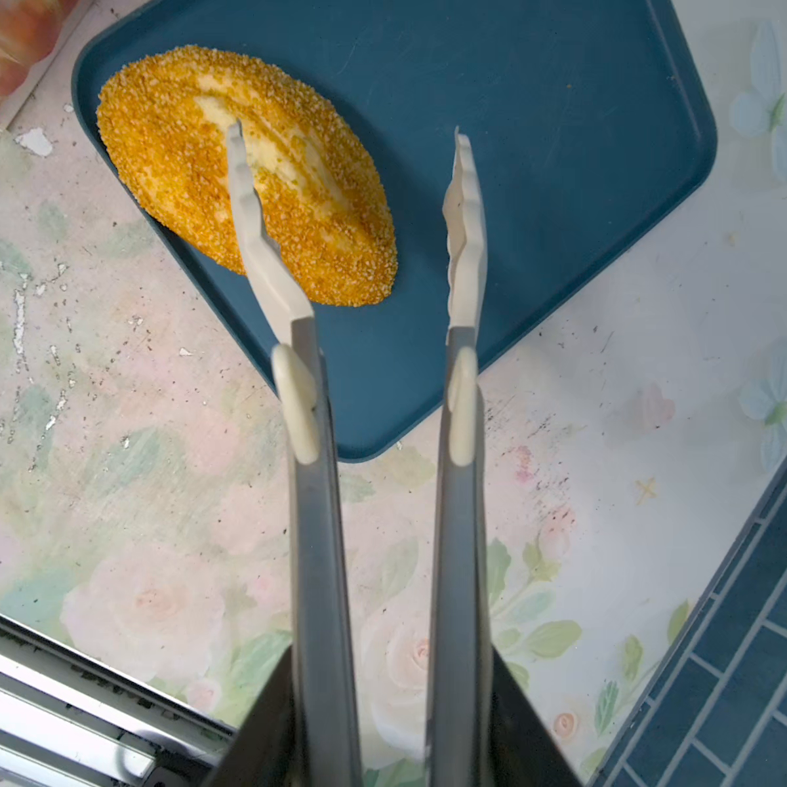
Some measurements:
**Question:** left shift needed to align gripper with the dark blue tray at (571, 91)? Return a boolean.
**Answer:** False

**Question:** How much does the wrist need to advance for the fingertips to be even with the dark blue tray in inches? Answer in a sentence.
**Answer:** Depth-wise, along the approach, the dark blue tray lies in front of the fingers by 12 inches.

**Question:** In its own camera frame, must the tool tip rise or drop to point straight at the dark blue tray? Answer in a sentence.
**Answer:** To aim directly at the dark blue tray, the end effector must shift, in its own camera frame, up.

